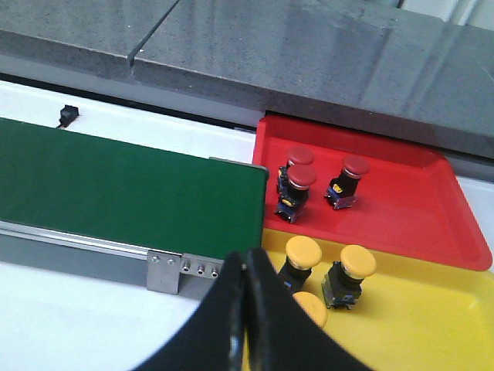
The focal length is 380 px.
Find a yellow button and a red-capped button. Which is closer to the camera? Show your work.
Yellow button: at (304, 253), depth ≈ 38.8 cm
Red-capped button: at (301, 154), depth ≈ 51.0 cm
Depths: 38.8 < 51.0
Closer: yellow button
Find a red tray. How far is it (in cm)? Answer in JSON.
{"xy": [412, 212], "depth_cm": 57.6}
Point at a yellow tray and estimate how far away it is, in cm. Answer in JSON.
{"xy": [422, 316], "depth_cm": 44.5}
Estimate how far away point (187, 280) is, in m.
0.424
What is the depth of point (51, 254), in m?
0.424
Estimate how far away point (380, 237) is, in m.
0.526
